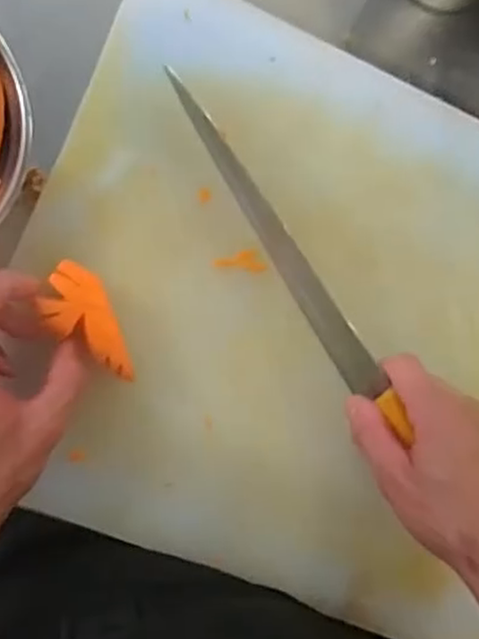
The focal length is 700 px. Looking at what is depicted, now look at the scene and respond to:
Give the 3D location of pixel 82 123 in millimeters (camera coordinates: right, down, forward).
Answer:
(-96, -119, 429)

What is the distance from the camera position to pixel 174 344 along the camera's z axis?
440 mm

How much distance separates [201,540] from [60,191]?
231 mm

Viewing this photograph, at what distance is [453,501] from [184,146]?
0.26m

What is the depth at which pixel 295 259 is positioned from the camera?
16.83 inches

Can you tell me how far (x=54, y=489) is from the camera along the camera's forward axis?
0.40 m

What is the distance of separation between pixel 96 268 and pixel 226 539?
0.19 metres

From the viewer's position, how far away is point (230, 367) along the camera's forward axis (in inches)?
17.70

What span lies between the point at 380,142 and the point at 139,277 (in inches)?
7.16

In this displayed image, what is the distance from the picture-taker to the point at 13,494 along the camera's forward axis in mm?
353

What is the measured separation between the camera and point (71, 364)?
379 millimetres

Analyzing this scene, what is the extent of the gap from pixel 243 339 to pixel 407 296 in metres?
0.11

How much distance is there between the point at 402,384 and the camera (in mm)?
403

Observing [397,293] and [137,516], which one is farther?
[397,293]

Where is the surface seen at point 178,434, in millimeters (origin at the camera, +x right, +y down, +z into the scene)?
(-38, 72, 436)

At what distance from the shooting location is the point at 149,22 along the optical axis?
440 mm

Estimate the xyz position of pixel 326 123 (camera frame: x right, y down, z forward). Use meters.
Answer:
(0.055, -0.125, 0.461)

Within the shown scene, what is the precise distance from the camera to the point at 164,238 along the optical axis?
0.44 meters

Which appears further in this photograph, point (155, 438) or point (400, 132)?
point (400, 132)
